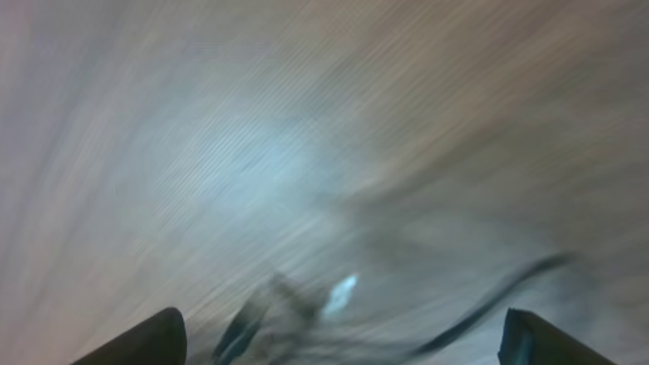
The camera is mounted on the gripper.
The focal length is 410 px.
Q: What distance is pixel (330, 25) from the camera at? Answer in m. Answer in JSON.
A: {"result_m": 0.170}
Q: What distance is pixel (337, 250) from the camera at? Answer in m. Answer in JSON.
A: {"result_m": 0.207}
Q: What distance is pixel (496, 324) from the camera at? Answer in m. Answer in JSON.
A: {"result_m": 0.184}
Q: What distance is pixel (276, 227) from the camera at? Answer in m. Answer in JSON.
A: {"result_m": 0.219}
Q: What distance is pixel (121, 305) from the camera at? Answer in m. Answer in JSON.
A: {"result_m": 0.305}
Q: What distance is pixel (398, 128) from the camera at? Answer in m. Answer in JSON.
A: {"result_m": 0.172}
